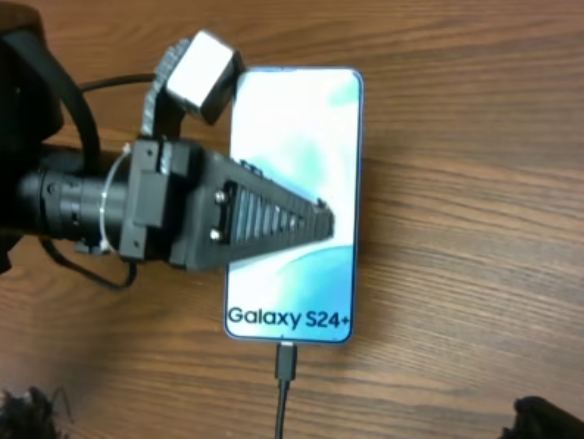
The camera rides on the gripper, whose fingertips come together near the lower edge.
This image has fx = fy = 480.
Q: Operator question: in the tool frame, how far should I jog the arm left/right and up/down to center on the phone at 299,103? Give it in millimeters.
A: right by 2 mm / up by 28 mm
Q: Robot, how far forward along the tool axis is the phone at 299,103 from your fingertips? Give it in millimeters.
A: 225 mm
